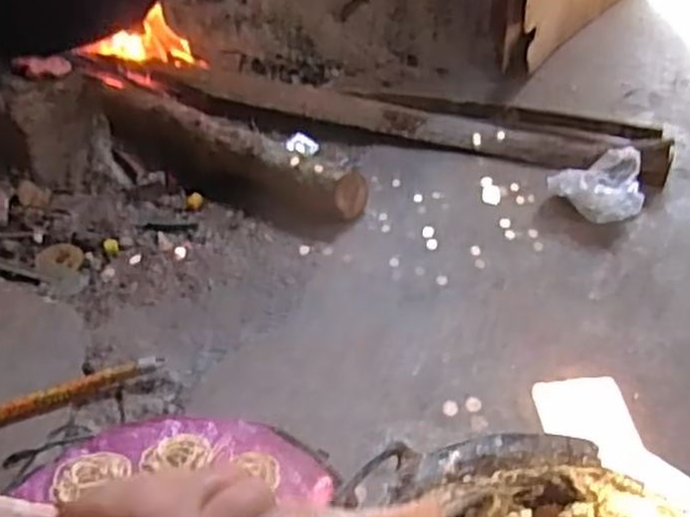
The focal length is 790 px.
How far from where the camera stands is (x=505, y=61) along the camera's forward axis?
5.602 feet

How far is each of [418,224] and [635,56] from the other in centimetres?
82.4

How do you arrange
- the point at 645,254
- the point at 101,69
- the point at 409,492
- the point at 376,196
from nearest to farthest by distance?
the point at 409,492 → the point at 645,254 → the point at 376,196 → the point at 101,69

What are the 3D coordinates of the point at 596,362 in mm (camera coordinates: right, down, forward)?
(371, 153, 1116)

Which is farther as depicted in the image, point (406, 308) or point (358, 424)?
point (406, 308)

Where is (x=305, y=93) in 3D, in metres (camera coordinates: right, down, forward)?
(-0.067, -0.322, 1.676)

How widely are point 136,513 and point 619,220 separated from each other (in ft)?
3.95

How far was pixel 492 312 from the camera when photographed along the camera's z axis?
120.2cm

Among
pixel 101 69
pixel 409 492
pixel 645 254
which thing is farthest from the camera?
pixel 101 69

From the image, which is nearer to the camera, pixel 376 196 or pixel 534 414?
pixel 534 414

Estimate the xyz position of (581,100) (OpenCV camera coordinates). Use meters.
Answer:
(0.520, -0.341, 1.723)

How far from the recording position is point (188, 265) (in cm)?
135.9

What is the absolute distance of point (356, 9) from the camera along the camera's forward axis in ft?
6.38

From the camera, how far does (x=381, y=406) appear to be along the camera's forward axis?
1075 mm

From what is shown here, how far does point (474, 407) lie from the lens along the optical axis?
3.479 ft

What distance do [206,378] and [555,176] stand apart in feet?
2.33

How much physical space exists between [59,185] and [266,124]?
0.40 m

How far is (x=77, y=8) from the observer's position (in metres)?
1.54

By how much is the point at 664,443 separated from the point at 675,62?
1.14 meters

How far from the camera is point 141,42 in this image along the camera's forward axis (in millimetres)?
1777

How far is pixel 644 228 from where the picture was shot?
135.4cm

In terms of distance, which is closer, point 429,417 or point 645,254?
point 429,417

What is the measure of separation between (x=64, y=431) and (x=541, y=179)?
900 mm
